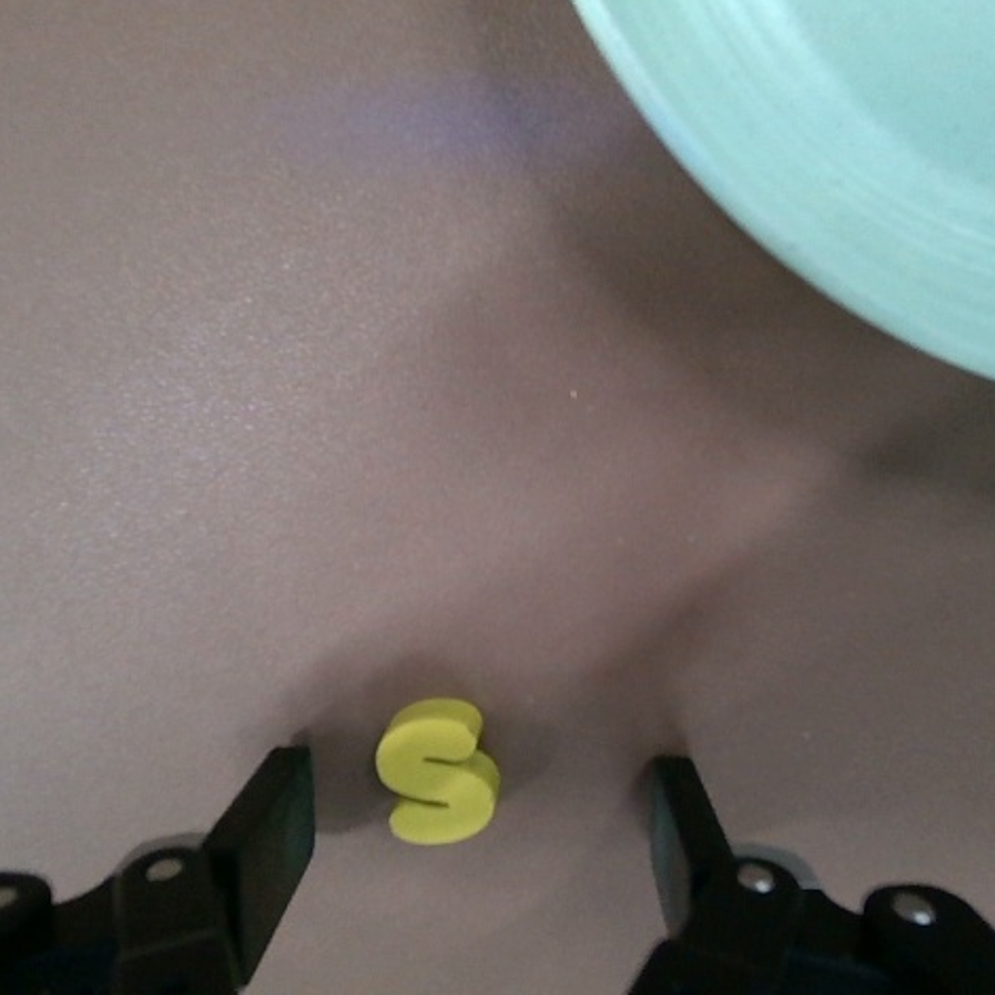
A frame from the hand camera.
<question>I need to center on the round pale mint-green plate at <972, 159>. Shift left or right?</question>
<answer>Right</answer>
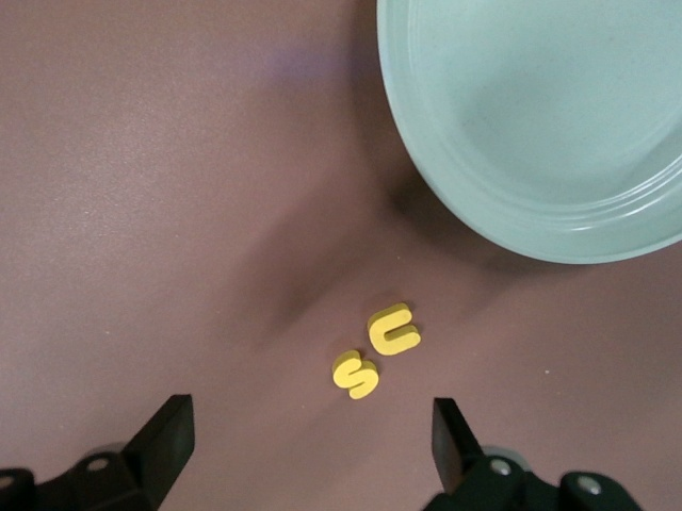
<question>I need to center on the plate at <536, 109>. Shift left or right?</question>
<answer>Right</answer>
